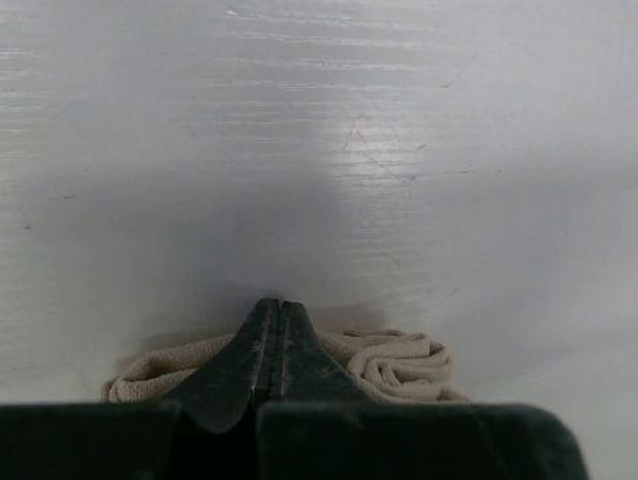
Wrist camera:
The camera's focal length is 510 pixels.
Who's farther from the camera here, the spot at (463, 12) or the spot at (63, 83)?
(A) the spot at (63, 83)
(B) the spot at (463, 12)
B
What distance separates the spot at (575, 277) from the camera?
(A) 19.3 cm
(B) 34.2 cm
A
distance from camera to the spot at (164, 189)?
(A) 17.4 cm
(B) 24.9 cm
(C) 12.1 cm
C
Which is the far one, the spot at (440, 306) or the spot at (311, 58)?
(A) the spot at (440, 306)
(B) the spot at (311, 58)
A
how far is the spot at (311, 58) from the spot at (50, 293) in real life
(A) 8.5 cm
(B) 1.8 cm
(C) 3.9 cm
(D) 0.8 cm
A
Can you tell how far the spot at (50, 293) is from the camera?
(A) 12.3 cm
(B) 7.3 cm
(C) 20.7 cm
A
